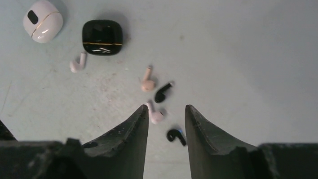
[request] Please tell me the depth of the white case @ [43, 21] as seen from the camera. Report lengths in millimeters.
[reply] 248 mm.
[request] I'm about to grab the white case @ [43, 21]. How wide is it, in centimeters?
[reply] 5.1 cm.
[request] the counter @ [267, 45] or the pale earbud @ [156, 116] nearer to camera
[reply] The counter.
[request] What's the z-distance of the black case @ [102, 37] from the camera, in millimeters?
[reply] 235 mm.
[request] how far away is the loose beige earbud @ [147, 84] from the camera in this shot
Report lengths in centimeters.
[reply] 25.3 cm.
